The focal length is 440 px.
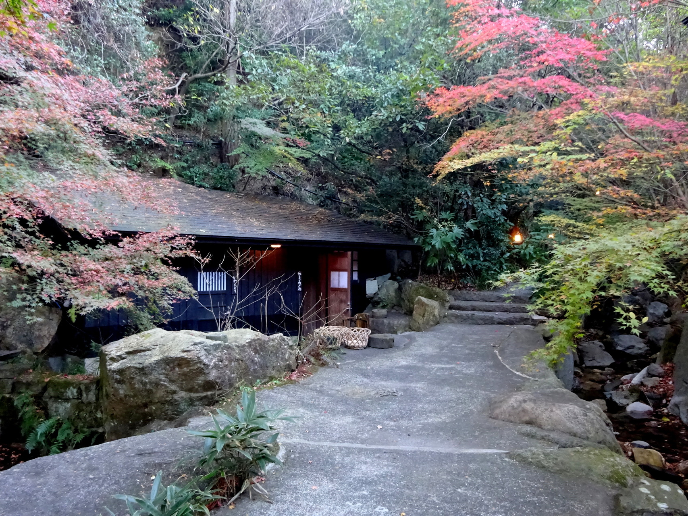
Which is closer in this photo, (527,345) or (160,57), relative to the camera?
(527,345)

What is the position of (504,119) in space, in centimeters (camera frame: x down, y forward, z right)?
(-309, 976, 361)

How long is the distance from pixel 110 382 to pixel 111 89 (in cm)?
502

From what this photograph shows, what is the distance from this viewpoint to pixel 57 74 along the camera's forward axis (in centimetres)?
669

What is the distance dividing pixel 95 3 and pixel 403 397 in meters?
11.8

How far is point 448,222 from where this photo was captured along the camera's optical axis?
38.7 feet

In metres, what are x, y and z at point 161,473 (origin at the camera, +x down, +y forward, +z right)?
(1.60, 3.31, -1.35)

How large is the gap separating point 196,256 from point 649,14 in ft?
27.2

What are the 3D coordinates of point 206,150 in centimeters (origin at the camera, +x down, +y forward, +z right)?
(-344, 1425, -440)

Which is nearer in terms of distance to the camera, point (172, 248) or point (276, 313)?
point (172, 248)

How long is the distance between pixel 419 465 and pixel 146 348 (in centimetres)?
364

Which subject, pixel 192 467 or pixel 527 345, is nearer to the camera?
pixel 192 467

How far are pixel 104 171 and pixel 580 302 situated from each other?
22.6 ft

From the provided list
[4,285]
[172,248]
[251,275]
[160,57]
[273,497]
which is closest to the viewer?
[273,497]

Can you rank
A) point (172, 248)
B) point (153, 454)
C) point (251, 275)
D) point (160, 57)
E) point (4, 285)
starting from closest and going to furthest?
1. point (153, 454)
2. point (4, 285)
3. point (172, 248)
4. point (251, 275)
5. point (160, 57)

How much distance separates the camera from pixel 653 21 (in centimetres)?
691

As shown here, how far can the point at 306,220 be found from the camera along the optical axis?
38.0ft

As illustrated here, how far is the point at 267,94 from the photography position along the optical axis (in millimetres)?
11788

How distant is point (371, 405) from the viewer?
5332mm

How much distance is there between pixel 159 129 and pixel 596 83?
9.37 m

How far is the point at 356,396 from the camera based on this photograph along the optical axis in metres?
5.72

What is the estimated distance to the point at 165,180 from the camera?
32.4 ft

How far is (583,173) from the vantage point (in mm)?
7232
